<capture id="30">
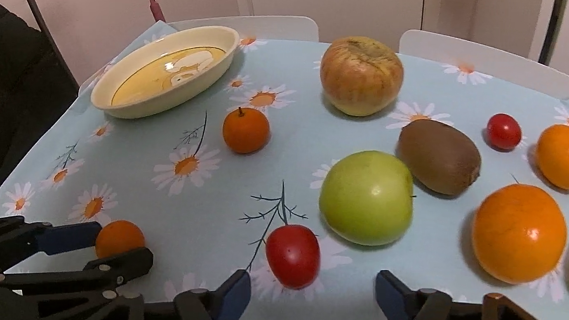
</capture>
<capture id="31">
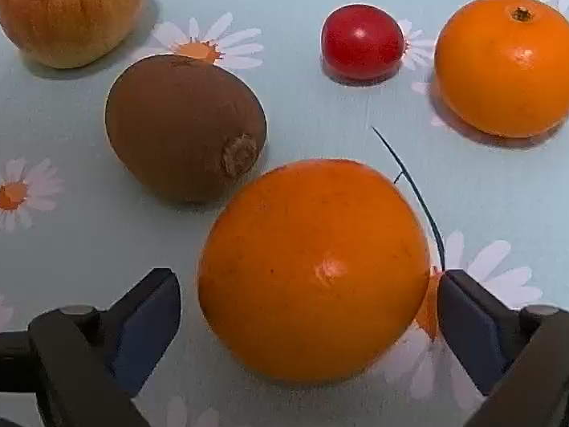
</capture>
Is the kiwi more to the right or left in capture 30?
right

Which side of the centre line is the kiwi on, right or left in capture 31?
left

